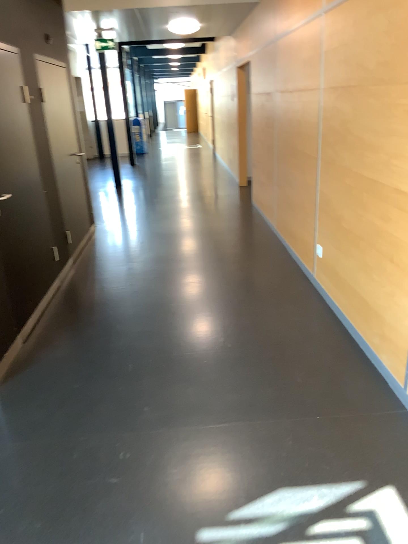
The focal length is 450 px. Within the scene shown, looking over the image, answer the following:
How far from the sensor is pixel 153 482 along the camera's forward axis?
193 cm

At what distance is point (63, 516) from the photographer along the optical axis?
1799mm

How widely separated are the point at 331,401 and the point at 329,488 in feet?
1.89

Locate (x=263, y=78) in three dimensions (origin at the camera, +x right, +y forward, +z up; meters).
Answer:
(0.67, 4.97, 2.07)

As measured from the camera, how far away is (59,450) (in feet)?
7.03

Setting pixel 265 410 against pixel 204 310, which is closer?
pixel 265 410

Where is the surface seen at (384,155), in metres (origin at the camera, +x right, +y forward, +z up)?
(0.91, 2.25, 0.55)

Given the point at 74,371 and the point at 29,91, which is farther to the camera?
the point at 29,91

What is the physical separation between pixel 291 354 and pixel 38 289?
83.4 inches

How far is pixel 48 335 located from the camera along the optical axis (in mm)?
3215

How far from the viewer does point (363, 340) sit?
274 cm

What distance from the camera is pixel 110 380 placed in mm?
2662

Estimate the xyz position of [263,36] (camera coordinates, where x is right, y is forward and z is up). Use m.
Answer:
(0.64, 4.81, 2.45)

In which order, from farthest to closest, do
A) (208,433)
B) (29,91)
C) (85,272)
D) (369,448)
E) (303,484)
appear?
(85,272) → (29,91) → (208,433) → (369,448) → (303,484)

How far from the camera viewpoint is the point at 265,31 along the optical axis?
15.4 ft

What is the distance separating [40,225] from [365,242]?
2.75m

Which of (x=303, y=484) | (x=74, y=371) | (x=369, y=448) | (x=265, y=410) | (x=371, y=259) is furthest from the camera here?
(x=74, y=371)

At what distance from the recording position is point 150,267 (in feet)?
14.5

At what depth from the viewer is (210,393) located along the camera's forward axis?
250 centimetres

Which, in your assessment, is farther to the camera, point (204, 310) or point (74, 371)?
point (204, 310)

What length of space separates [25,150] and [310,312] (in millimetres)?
2663

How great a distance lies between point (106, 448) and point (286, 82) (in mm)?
3269

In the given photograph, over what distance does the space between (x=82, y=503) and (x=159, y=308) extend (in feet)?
5.97
